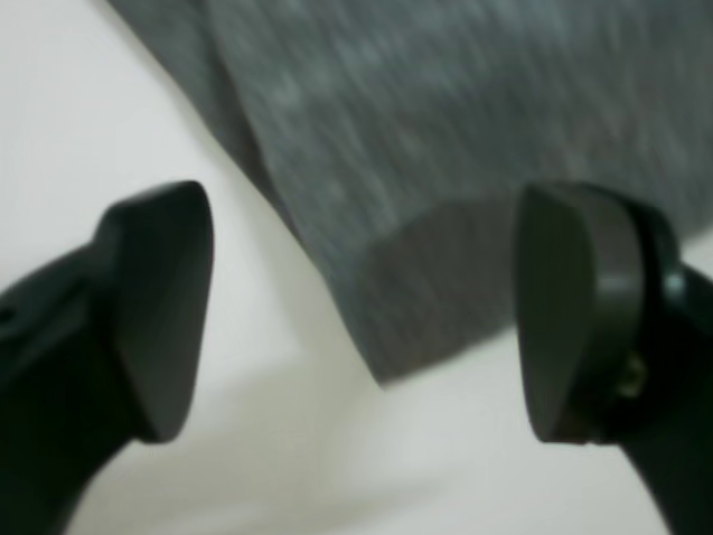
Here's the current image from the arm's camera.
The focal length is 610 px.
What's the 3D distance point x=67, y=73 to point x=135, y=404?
around 112mm
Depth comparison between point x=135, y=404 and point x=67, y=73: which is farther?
point x=67, y=73
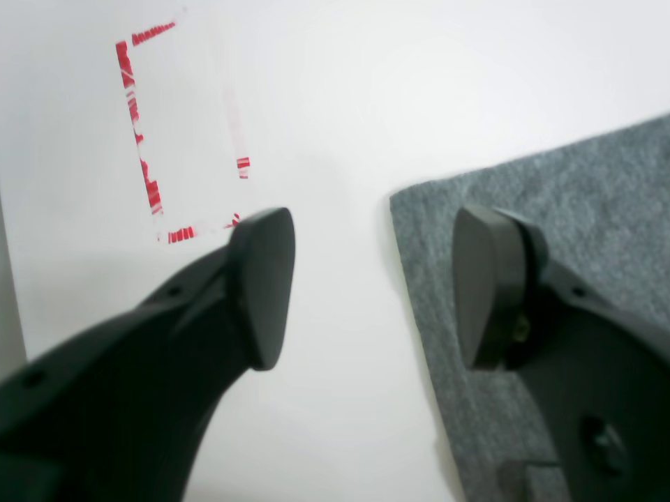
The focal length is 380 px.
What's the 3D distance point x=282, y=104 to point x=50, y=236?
around 232mm
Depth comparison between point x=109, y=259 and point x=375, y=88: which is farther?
point x=109, y=259
